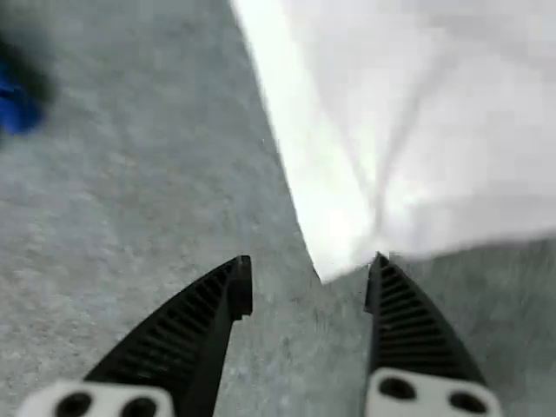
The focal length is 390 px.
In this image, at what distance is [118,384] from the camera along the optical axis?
7.8 centimetres

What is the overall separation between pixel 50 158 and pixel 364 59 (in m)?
0.15

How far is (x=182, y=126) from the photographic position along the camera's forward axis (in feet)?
0.59

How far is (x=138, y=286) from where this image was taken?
0.696 ft

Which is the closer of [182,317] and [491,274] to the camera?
[182,317]

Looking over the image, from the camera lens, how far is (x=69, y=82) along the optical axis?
0.17 meters

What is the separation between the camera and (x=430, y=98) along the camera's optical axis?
6.54 inches

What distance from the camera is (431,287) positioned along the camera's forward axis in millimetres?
201

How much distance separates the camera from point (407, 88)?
0.542 feet

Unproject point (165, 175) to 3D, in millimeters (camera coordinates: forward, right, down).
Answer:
(189, -48, -13)

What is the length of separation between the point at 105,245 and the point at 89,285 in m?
0.03

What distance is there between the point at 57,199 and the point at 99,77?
0.07m

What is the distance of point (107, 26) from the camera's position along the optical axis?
0.17m

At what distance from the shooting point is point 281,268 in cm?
20.5

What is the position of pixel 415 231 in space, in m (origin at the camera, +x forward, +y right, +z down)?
(0.189, 0.071, 0.014)

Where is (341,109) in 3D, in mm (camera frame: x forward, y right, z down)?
(171, 33, -41)

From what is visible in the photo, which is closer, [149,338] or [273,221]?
[149,338]

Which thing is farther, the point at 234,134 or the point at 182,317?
the point at 234,134

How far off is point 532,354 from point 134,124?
0.791 ft

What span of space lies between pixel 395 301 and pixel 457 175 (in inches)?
3.85

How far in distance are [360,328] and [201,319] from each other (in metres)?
0.14
